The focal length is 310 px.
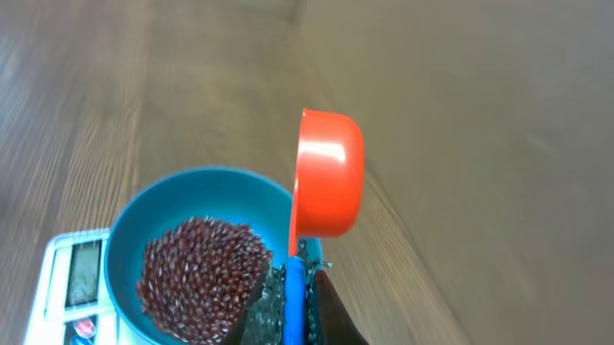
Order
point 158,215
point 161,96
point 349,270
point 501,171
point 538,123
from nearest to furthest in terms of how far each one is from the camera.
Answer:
point 158,215 → point 538,123 → point 501,171 → point 349,270 → point 161,96

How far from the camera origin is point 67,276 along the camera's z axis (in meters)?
0.275

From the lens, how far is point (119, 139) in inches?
16.55

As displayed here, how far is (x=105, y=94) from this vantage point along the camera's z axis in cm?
47.1

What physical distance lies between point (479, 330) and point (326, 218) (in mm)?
352

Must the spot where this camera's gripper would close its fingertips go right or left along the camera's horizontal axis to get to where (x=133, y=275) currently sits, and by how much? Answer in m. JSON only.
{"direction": "left", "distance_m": 0.137}

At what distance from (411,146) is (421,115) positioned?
0.048 meters

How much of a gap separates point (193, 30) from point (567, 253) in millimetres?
760

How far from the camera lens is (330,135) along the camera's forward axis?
131 millimetres

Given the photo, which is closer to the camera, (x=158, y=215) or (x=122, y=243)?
(x=122, y=243)

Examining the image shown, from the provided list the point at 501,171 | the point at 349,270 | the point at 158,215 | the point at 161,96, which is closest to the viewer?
the point at 158,215

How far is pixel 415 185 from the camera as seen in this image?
46.4 cm

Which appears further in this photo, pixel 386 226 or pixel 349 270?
pixel 386 226

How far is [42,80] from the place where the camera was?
44.9 centimetres

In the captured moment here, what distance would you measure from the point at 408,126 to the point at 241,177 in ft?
0.949

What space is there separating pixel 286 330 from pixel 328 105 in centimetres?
62.6

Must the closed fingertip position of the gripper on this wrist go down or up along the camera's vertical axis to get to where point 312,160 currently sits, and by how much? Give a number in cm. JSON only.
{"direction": "up", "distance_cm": 3.9}

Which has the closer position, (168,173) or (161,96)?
(168,173)

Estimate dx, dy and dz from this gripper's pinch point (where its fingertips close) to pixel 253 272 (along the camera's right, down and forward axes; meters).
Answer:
(-0.049, 0.063, 0.204)

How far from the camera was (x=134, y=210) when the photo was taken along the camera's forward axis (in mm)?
253

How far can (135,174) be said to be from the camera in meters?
0.390

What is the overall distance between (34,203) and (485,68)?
0.522 meters

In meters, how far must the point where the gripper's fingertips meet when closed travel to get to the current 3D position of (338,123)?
0.072

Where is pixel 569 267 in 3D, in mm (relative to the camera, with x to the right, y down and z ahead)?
(244, 89, 285)

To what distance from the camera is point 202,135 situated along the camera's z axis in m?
0.477

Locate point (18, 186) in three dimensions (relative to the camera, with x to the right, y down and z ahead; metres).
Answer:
(-0.309, 0.016, 0.334)

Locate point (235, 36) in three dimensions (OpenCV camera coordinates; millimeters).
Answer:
(-167, -324, 749)
